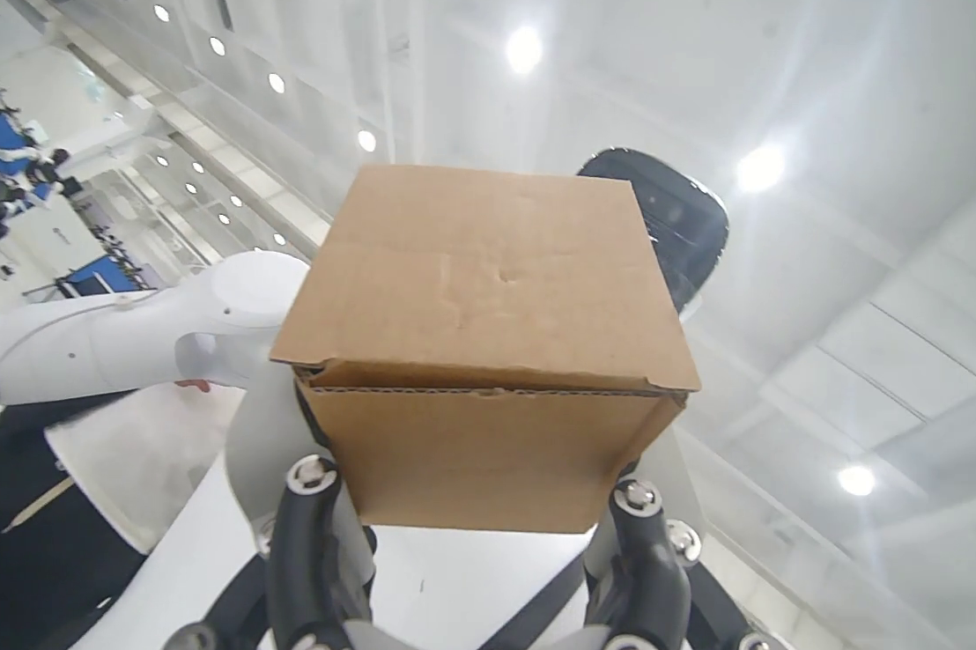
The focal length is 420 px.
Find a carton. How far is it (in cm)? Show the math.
Pixel: (489, 305)
Edges: (275, 340), (692, 357)
Apparent span = √((692 - 275)² + (357 - 340)²) = 417 px
Real span ≈ 8.2 cm
Distance = focal length × real span / apparent span = 420 × 8.2 / 417 = 8.3 cm
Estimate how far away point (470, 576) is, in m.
0.243
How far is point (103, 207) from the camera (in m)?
5.750
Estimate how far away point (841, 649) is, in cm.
408.0
